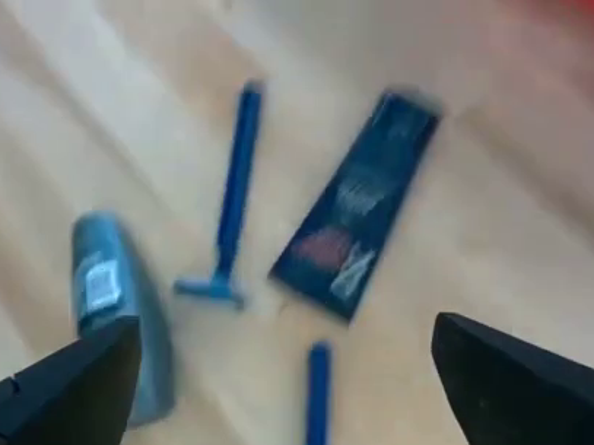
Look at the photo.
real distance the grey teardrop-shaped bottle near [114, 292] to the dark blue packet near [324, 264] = 10.1 cm
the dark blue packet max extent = 10.0 cm
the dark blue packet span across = 3.3 cm
